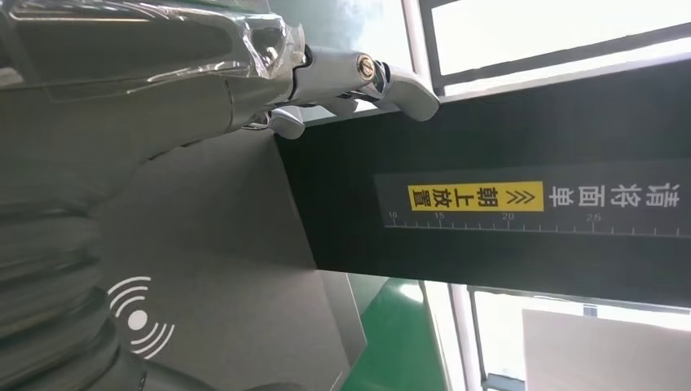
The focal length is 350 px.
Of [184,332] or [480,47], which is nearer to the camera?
[184,332]

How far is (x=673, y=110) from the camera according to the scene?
15.7cm

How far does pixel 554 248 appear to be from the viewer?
0.687ft

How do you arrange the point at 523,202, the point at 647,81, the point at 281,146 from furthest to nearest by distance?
1. the point at 281,146
2. the point at 523,202
3. the point at 647,81

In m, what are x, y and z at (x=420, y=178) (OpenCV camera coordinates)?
(0.050, -0.009, 0.235)

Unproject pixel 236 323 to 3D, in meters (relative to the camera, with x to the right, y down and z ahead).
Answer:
(-0.077, 0.092, 0.246)

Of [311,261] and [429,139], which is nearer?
[429,139]

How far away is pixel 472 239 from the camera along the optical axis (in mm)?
235

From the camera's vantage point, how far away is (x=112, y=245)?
6.96 inches

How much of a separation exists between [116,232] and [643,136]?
0.264m

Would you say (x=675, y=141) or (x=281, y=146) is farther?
(x=281, y=146)

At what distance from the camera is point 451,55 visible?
205.2 cm

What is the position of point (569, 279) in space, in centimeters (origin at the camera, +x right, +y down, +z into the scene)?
(13.6, 5.3, 21.3)

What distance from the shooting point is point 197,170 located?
22.5 centimetres

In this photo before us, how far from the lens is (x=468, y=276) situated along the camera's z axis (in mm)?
248

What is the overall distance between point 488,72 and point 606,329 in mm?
1790

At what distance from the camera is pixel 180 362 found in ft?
0.676

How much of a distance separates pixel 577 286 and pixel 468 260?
64 millimetres

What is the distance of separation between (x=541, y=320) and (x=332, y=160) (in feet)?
8.891

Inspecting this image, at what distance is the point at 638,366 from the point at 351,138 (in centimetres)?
284.2

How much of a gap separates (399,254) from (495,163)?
10.3 cm

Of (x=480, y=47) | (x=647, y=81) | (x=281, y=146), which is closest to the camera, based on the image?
(x=647, y=81)

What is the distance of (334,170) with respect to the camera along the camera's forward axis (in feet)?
0.889
